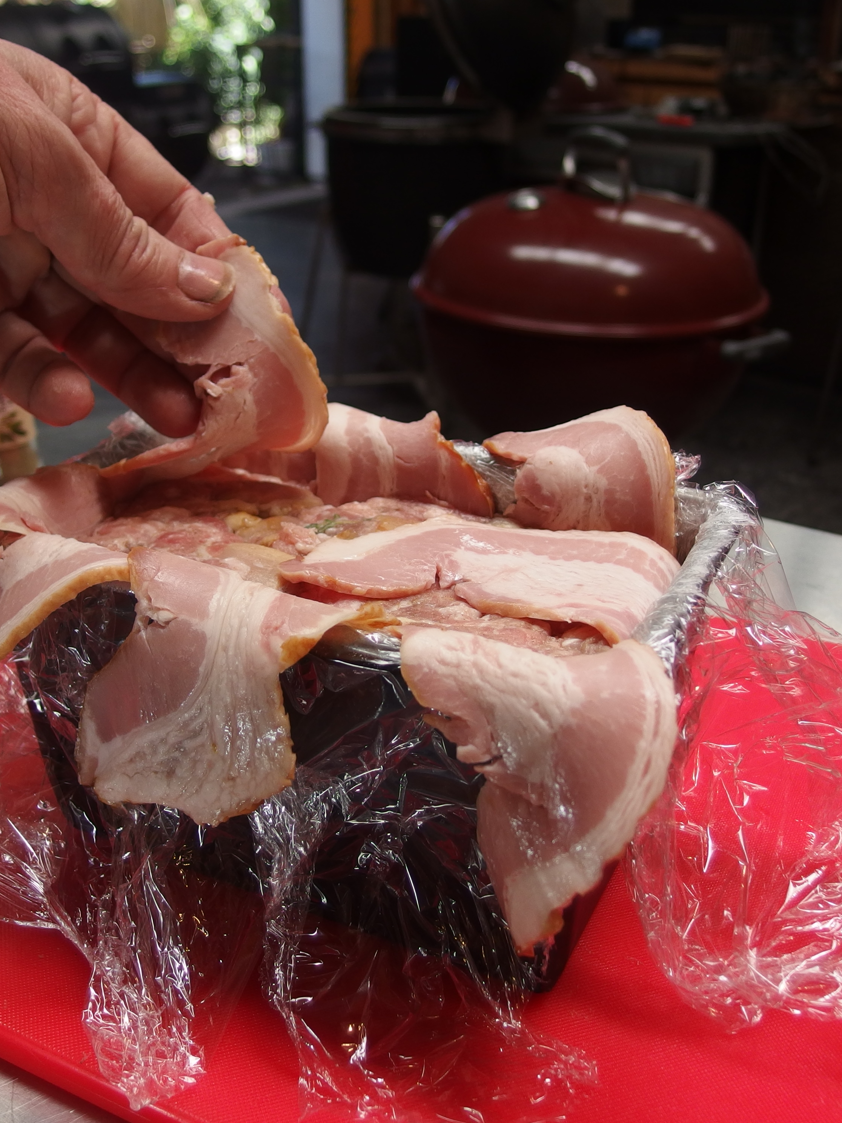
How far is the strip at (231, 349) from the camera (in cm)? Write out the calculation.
Endpoints: (218, 239), (218, 460)
Actual span ≈ 6.8 cm
Span in the image = 460 − 239 = 221 px
Focal length ≈ 1210 px
Depth = focal length × actual span / span in the image = 1210 × 6.8 / 221 = 37.2 cm
